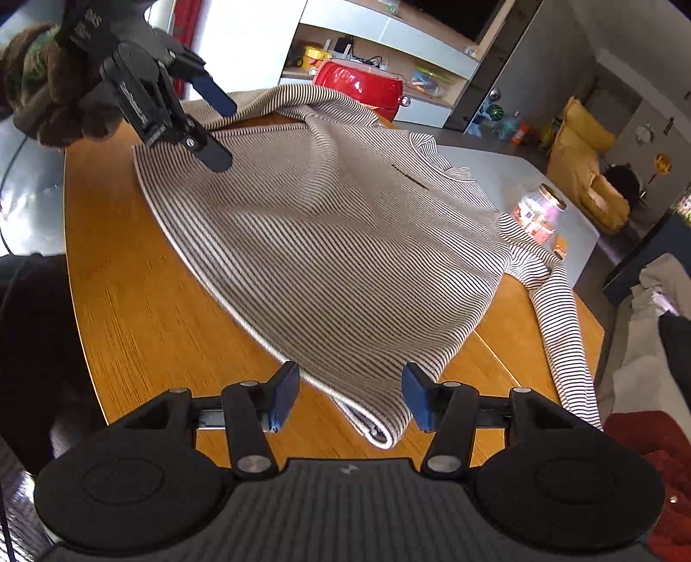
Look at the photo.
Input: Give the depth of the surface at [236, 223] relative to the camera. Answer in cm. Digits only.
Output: 22.4
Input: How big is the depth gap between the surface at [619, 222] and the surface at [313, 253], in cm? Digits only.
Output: 147.7
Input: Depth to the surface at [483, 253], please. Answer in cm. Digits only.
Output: 31.7
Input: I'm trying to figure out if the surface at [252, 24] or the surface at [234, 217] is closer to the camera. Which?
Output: surface at [234, 217]
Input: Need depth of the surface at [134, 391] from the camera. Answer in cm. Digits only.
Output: 14.0
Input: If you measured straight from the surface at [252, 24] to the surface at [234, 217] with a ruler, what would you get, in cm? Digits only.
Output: 153.0
